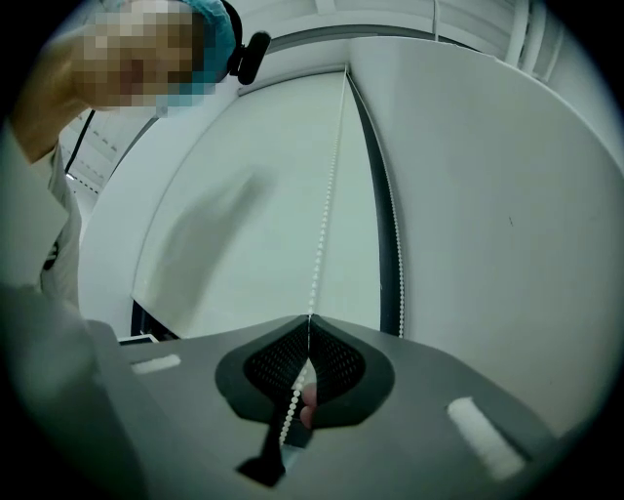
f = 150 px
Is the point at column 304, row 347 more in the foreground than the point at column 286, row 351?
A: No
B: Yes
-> A
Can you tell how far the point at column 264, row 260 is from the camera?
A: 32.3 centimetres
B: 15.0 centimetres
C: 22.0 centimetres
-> C
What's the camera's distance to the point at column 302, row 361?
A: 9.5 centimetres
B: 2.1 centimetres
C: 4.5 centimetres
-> A
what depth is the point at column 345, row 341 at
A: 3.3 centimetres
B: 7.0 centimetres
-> B
